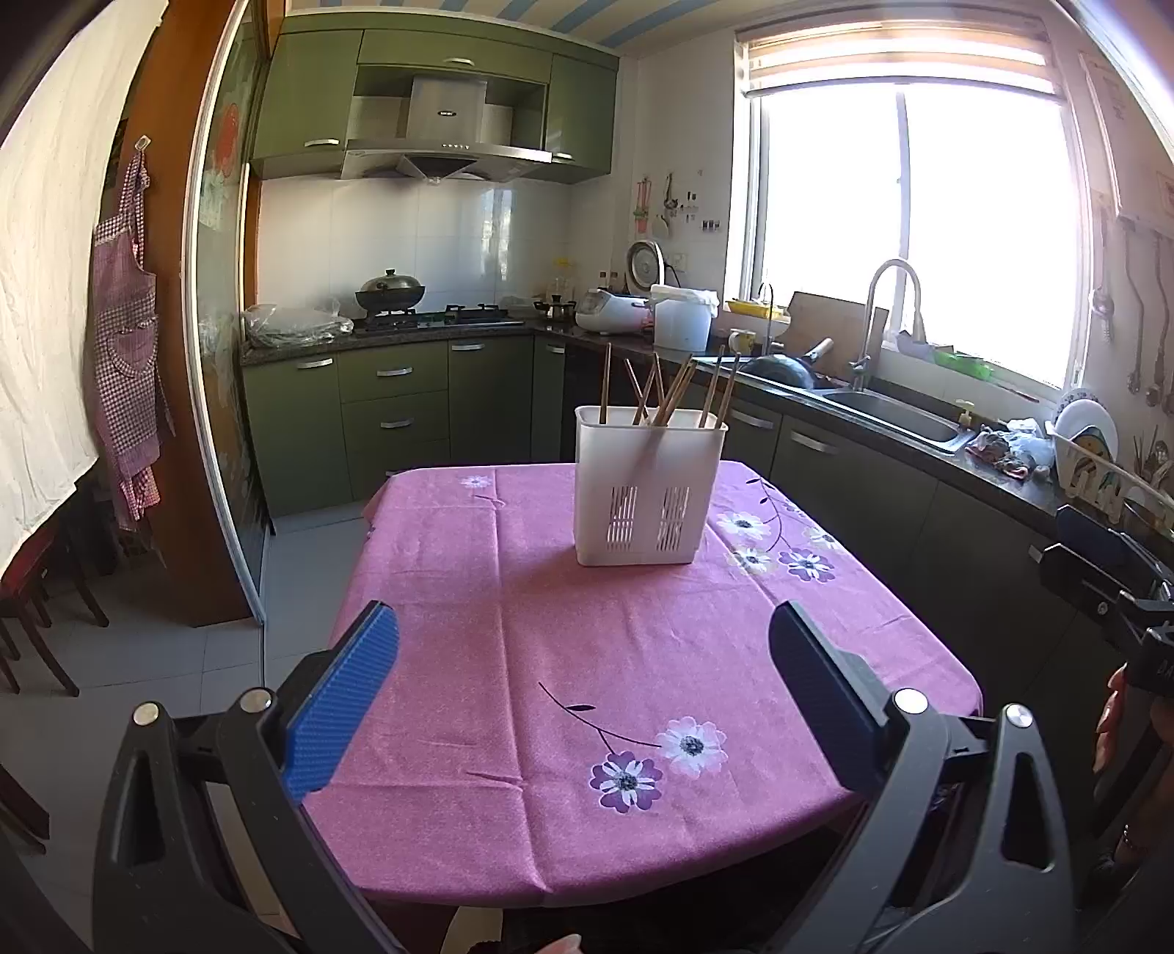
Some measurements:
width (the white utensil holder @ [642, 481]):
5.4in
